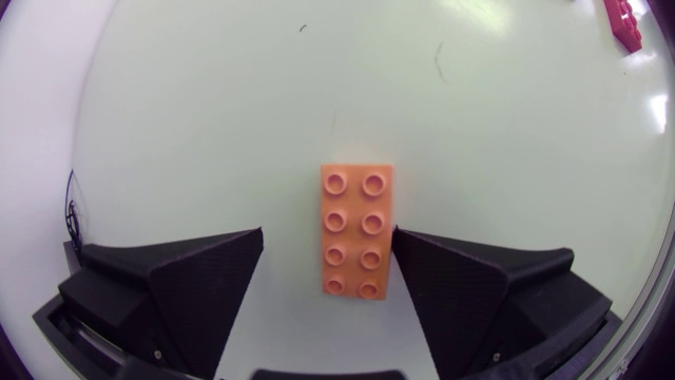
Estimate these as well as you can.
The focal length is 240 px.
In terms of distance to the camera, which is greater: the surface at x=258, y=320 or the surface at x=324, y=156?
a. the surface at x=324, y=156
b. the surface at x=258, y=320
=> b
Between the orange two-by-four brick at x=357, y=229 and the surface at x=224, y=148, which is at greater depth?
a. the orange two-by-four brick at x=357, y=229
b. the surface at x=224, y=148
=> b
Say the depth of the surface at x=242, y=279.
a. 4.8 cm
b. 9.0 cm
=> b
Depth to the surface at x=188, y=77, please.
a. 70.9 cm
b. 154.0 cm
c. 32.6 cm
d. 15.0 cm
=> d
I want to know how far the surface at x=459, y=18 is from the camera.
a. 17.8 cm
b. 9.3 cm
=> b
Say whether the surface at x=290, y=90 is located less than 9 cm from the camera that shot this.
a. No
b. Yes
=> a
